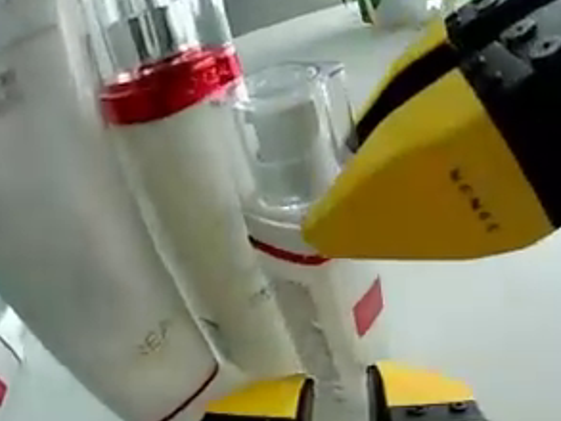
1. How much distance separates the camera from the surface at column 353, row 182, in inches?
approx. 2.7 inches
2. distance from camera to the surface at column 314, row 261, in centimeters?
approx. 9.9 centimeters
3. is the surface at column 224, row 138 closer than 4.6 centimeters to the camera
no
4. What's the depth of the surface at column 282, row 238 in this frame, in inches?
approx. 3.9 inches
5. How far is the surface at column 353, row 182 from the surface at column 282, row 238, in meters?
approx. 0.033 meters
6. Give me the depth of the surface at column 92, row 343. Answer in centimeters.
approx. 9.7 centimeters
